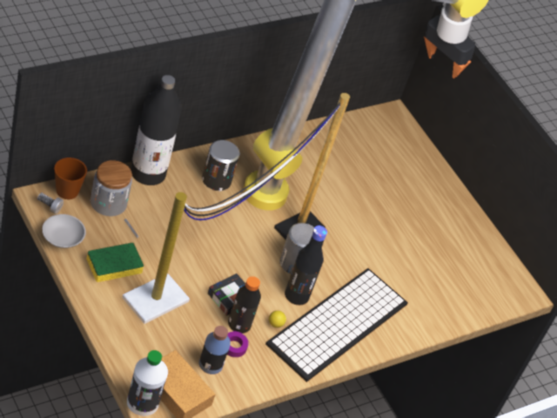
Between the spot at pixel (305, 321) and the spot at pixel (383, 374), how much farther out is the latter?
By about 1.02 m.
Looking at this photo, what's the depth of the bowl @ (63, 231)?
It's roughly 3.25 m from the lens.
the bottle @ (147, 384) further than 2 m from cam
Yes.
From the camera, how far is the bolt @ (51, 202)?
Around 3.27 m.
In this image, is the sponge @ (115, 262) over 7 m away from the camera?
No.
